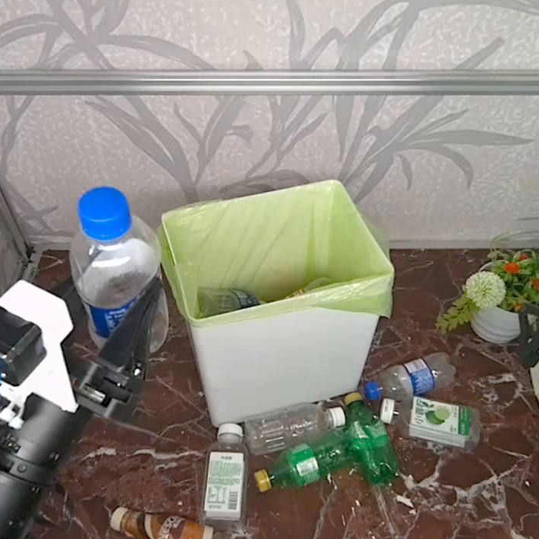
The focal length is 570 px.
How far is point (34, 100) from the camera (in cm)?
101.4
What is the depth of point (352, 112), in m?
1.045
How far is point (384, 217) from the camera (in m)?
1.234
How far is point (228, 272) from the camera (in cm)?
97.9
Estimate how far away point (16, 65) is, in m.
0.963
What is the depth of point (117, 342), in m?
0.375
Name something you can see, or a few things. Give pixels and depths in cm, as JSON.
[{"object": "green plastic soda bottle", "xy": [364, 450], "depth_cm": 89.3}, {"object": "clear bottle white cap", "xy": [267, 435], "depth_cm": 90.1}]
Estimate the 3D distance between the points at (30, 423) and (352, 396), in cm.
70.1
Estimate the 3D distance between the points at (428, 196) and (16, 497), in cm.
103.5
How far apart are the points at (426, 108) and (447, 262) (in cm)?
34.0
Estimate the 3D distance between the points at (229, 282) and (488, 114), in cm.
57.4
